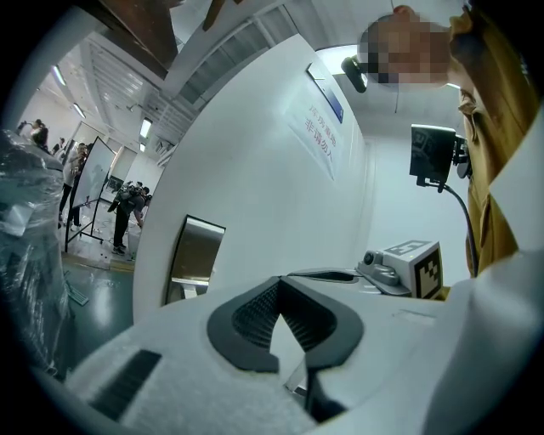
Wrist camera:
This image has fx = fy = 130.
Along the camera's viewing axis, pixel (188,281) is 172 millimeters out.
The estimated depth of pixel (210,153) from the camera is 183 millimeters.
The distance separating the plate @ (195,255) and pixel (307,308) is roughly 180 millimeters.
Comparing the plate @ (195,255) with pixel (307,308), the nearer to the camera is pixel (307,308).
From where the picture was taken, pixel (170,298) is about 153 millimeters away.
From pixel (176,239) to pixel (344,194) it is 581 millimeters.
